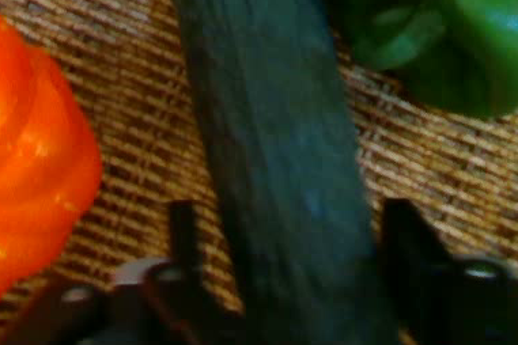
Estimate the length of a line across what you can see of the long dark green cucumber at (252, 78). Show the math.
Physical size ≈ 3.6 cm
Edge pixels: (192, 93), (335, 58)
Size in the image = √((335 - 192)² + (93 - 58)²) = 147 px
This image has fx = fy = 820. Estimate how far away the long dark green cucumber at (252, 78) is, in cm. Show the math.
Distance from the camera = focal length × physical size / size in the image = 820 × 3.6 / 147 = 20.1 cm
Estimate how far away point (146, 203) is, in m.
0.247
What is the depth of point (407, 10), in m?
0.203
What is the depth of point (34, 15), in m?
0.257
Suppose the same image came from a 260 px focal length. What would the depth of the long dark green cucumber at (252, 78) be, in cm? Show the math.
Distance from the camera = focal length × physical size / size in the image = 260 × 3.6 / 147 = 6.4 cm
